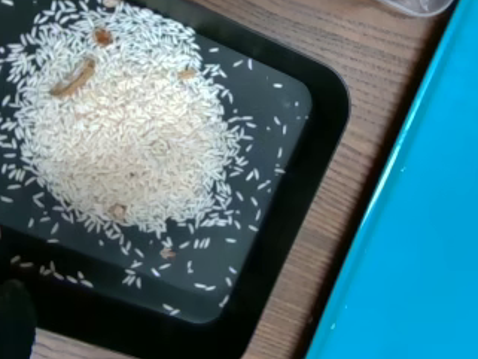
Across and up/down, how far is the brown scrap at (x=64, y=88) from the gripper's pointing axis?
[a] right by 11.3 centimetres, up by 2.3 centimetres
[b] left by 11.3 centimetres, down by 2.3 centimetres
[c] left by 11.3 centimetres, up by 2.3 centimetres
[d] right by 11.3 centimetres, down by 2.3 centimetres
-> [b]
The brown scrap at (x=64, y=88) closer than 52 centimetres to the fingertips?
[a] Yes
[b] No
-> [a]
